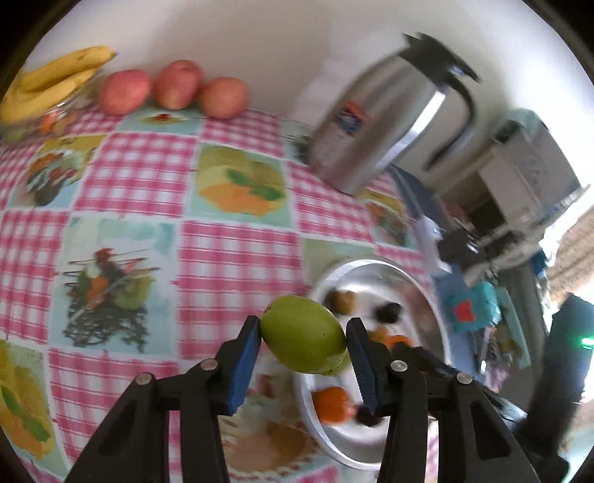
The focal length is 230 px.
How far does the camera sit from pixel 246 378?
8.1 cm

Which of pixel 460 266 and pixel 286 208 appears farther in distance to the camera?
pixel 460 266

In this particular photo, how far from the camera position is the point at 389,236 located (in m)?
0.342

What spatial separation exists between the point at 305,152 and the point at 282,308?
29.0 centimetres

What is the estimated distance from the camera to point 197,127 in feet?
0.809

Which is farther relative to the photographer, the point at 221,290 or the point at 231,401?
the point at 221,290

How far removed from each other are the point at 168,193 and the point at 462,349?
0.529 metres

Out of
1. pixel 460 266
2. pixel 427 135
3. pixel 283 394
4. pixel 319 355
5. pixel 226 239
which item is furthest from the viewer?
pixel 460 266

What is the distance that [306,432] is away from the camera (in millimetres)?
162

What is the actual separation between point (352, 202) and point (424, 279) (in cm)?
18.0

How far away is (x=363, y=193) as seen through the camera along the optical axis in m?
0.364

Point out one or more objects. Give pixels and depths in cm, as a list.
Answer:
- green fruit (303, 340): 10.2 cm
- steel tray (423, 294): 27.4 cm
- steel kettle (386, 112): 22.3 cm

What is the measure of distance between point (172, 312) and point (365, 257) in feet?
0.649

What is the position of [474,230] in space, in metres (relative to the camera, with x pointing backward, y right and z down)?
(-0.539, 0.524, -0.093)

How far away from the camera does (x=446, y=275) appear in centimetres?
40.9

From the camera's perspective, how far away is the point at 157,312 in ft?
0.492

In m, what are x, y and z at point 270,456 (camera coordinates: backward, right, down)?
(-0.138, -0.026, 0.162)

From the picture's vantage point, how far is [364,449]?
0.167 m
